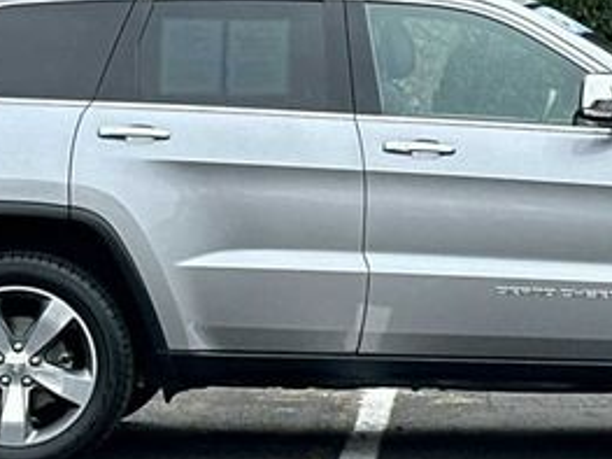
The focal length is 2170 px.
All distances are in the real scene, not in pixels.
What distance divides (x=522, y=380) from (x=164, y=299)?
4.47 ft

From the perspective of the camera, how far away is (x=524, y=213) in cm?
792

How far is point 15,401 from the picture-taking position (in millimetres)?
8171

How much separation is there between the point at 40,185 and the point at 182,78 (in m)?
0.67

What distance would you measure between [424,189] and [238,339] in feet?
2.92

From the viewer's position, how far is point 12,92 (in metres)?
8.25

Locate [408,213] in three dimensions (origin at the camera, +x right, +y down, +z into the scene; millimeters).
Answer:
(376, -60, 7952)

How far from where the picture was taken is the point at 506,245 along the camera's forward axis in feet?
26.0

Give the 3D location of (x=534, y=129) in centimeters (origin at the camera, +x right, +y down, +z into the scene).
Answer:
(84, -37, 798)

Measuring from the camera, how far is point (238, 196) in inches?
315

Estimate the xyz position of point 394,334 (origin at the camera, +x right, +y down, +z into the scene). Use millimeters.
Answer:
(326, 386, 7998)

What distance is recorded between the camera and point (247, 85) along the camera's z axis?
818 cm

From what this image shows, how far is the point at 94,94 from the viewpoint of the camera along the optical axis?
8.20 m

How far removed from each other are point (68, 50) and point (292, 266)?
1.21m

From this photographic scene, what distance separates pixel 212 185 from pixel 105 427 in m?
1.00

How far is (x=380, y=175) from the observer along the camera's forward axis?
7.96 meters

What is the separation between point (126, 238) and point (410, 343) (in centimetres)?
112

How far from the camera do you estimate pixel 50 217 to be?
26.6ft
